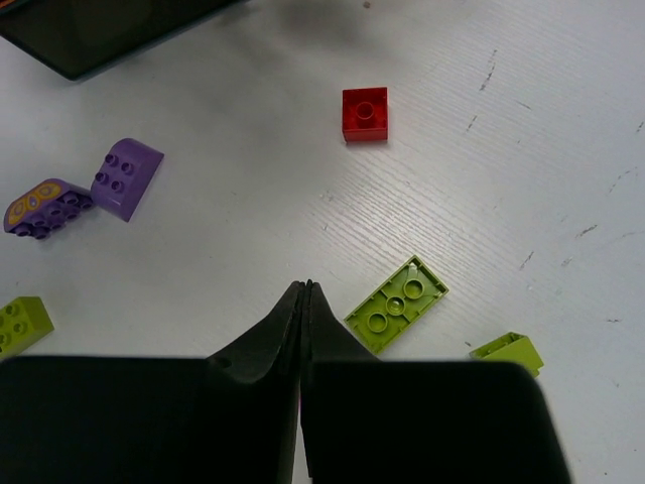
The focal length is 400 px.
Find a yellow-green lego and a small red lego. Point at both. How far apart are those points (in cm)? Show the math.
Yellow-green lego: at (25, 322), depth: about 30.3 cm
Small red lego: at (364, 105), depth: about 27.9 cm
Gap in the image plane: about 30.5 cm
Depth gap = 30.3 - 27.9 = 2.4 cm
Total distance = sqrt(gap in the image plane^2 + depth gap^2) = sqrt(30.5^2 + 2.4^2) = 30.6 cm
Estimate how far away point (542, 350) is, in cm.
25.8
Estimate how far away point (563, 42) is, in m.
0.280
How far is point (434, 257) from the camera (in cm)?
27.6
